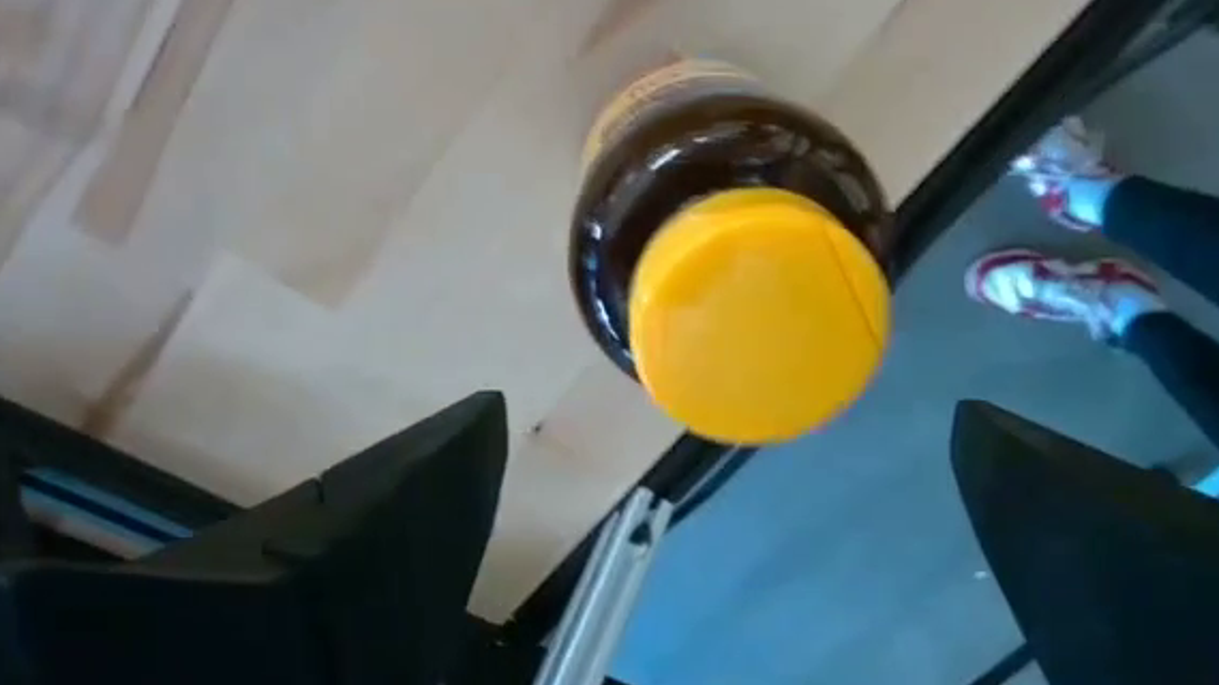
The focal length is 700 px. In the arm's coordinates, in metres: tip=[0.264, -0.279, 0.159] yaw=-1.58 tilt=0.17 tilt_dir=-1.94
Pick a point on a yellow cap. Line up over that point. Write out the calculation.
Yellow cap: pixel (761, 317)
Where the gripper would land: (718, 381)
Gap right in the image ≈ 0.008 m
Gap up in the image ≈ 0.012 m
Image right, in the arm's axes = (cos(yaw), sin(yaw)) = (cos(-1.58), sin(-1.58)) = (-0.009, -1.000)
Image up, in the arm's axes = (-sin(yaw), cos(yaw)) = (1.000, -0.009)
Move = gap right × image right + gap up × image up = 0.008 × (-0.009, -1.000) + 0.012 × (1.000, -0.009) = (0.012, -0.008) m
Goal = tip + move = (0.264, -0.279) + (0.012, -0.008) = (0.276, -0.287) m
Length of the move = √(0.012² + (-0.008)²) = 0.014 m
Already lined up (within 0.02 m)? 0.014 < 0.02, so yes
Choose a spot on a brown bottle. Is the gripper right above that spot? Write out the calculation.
Brown bottle: pixel (628, 240)
Where the gripper would land: (718, 381)
Gap right in the image ≈ -0.013 m
Gap up in the image ≈ 0.019 m
Image right, in the arm's axes = (cos(yaw), sin(yaw)) = (cos(-1.58), sin(-1.58)) = (-0.009, -1.000)
Image up, in the arm's axes = (-sin(yaw), cos(yaw)) = (1.000, -0.009)
Move = gap right × image right + gap up × image up = -0.013 × (-0.009, -1.000) + 0.019 × (1.000, -0.009) = (0.019, 0.013) m
Goal = tip + move = (0.264, -0.279) + (0.019, 0.013) = (0.283, -0.266) m
Length of the move = √(0.019² + 0.013²) = 0.023 m
Lined up (within 0.02 m)? 0.023 ≥ 0.02, so no
